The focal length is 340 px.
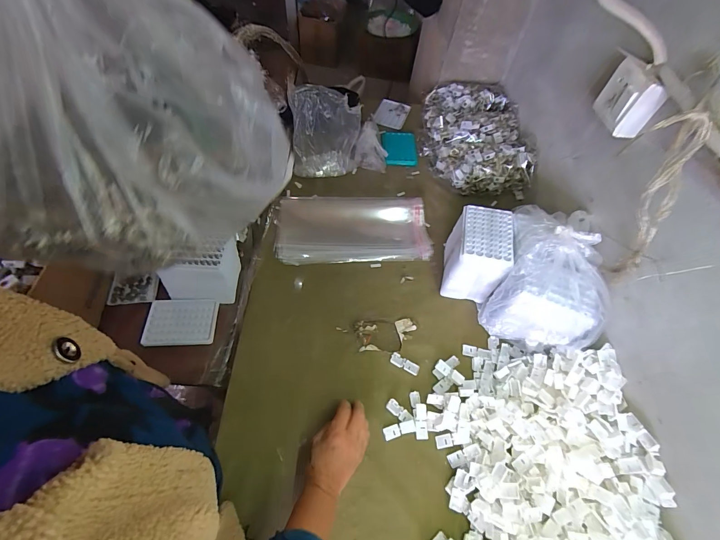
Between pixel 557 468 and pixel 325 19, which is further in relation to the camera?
pixel 325 19

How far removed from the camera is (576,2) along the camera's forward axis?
2.439 feet

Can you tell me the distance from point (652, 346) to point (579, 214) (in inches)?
10.05

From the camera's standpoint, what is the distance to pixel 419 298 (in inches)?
28.05

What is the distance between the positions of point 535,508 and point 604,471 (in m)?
0.115

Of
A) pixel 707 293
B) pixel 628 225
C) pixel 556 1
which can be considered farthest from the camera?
pixel 556 1

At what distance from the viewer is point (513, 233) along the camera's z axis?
0.618 meters

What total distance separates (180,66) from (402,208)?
2.005ft

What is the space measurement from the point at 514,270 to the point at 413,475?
0.375 meters

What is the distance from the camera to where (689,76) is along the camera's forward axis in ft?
1.432

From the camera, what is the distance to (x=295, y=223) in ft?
2.578

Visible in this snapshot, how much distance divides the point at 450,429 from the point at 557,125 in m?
0.699

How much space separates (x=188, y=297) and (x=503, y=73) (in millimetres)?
1023

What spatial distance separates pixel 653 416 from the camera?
0.497 metres

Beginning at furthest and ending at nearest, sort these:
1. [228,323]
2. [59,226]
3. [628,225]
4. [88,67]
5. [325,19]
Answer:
1. [325,19]
2. [228,323]
3. [628,225]
4. [59,226]
5. [88,67]

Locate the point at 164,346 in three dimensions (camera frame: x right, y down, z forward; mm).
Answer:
(-377, 147, 650)

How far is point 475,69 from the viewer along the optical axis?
97.5cm

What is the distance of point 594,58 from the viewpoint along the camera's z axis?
66.1cm

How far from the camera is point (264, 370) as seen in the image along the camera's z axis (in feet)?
2.011

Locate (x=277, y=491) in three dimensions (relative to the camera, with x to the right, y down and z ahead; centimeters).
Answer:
(-12.7, 34.1, 51.8)

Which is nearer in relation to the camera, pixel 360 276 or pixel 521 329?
pixel 521 329

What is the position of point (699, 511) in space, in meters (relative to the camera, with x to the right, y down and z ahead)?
(0.429, 0.305, 0.425)

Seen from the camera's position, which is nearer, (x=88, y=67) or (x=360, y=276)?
(x=88, y=67)
